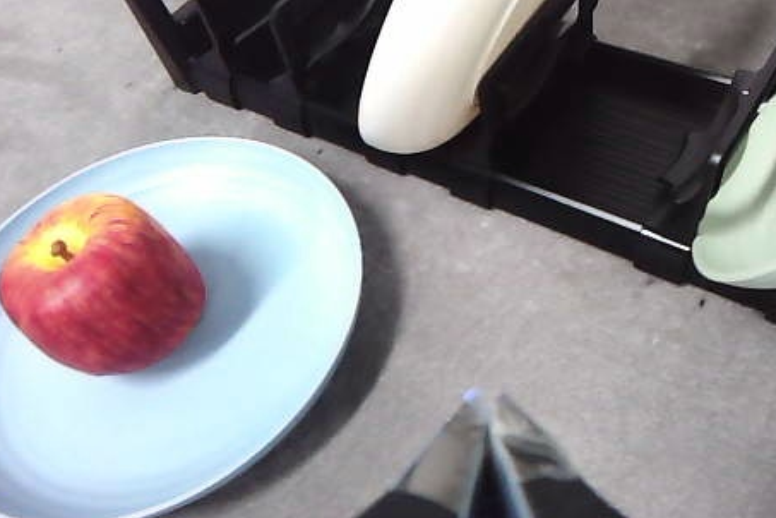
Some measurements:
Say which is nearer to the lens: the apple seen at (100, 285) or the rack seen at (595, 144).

When the apple seen at (100, 285) and the rack seen at (595, 144) are compared by distance to the camera, the closer is the apple.

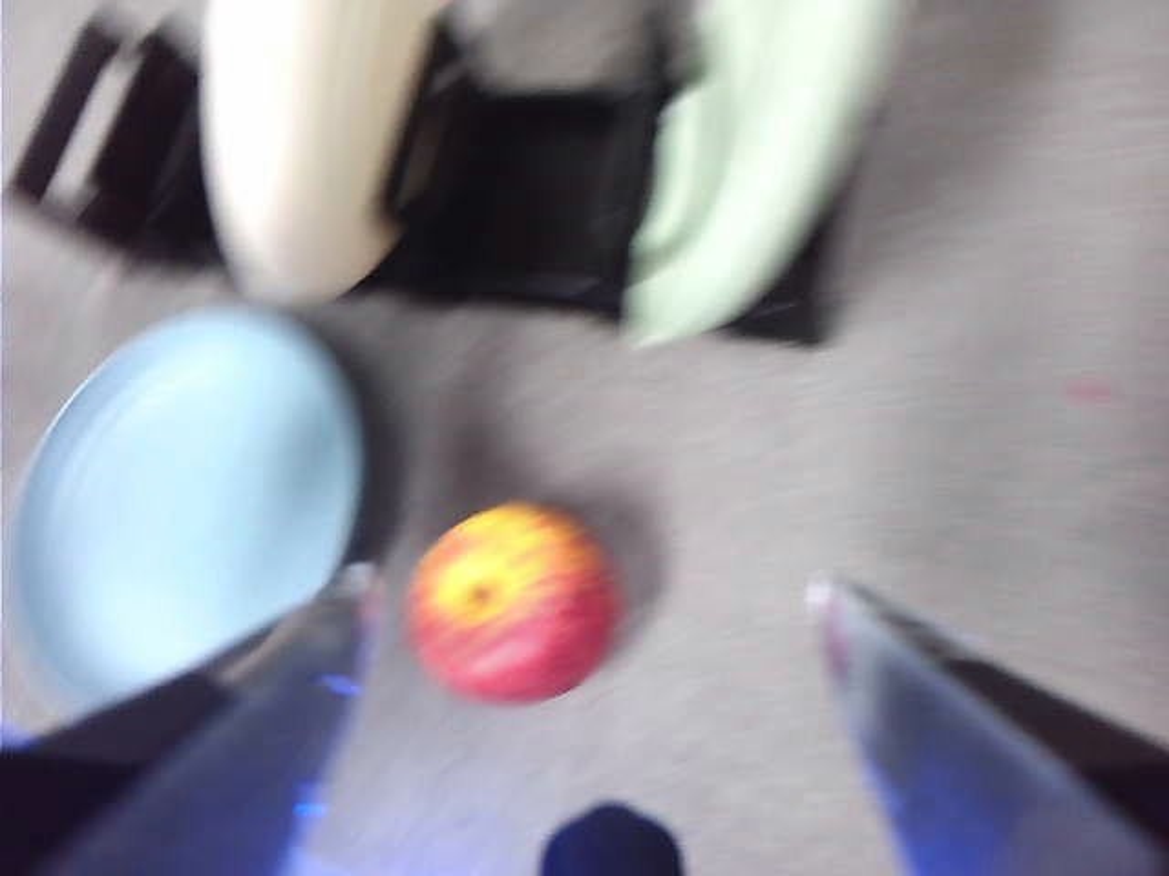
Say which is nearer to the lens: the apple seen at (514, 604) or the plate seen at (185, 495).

When the apple seen at (514, 604) and the plate seen at (185, 495) are compared by distance to the camera, the closer is the apple.

